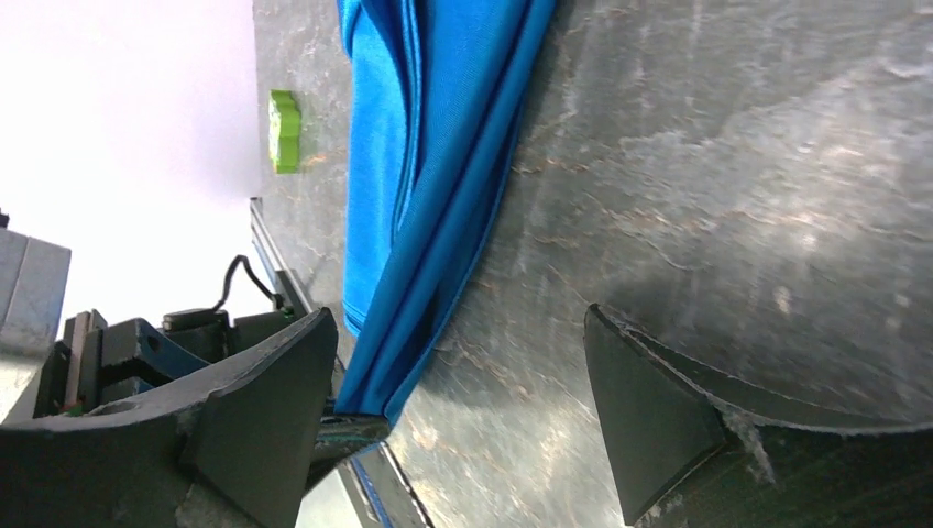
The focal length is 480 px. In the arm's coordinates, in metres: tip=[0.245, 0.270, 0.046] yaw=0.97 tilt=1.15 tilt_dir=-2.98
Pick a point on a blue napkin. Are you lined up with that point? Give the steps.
Blue napkin: pixel (441, 54)
Spot straight below the gripper: (554, 301)
Error right in the image ≈ -0.058 m
Error up in the image ≈ 0.095 m
Image right, in the arm's axes = (cos(yaw), sin(yaw)) = (cos(0.97), sin(0.97)) = (0.565, 0.825)
Image up, in the arm's axes = (-sin(yaw), cos(yaw)) = (-0.825, 0.565)
Move = error right × image right + error up × image up = -0.058 × (0.565, 0.825) + 0.095 × (-0.825, 0.565) = (-0.111, 0.006) m
New position = tip + move = (0.245, 0.270) + (-0.111, 0.006) = (0.134, 0.276) m
Distance to move = √((-0.111)² + 0.006²) = 0.111 m
Lined up (within 0.02 m)? 0.111 ≥ 0.02, so no
